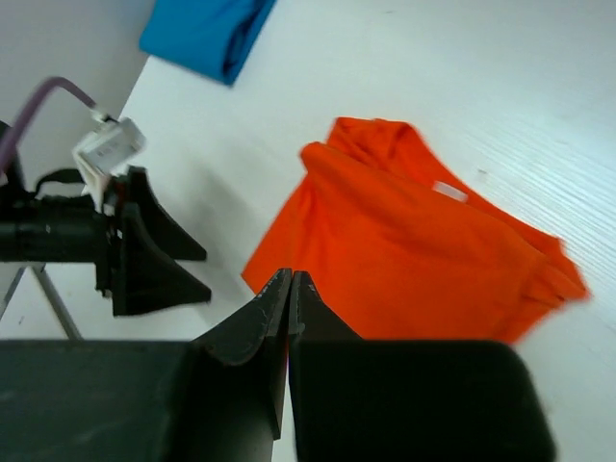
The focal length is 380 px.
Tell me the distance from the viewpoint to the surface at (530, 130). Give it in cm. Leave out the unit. 30.8
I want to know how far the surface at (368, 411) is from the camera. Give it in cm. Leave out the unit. 3.1
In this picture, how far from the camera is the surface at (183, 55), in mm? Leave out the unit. 500
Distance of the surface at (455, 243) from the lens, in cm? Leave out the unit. 30.7
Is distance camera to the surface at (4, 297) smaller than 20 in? Nope
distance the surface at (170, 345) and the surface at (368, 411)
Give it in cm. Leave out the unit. 1.9
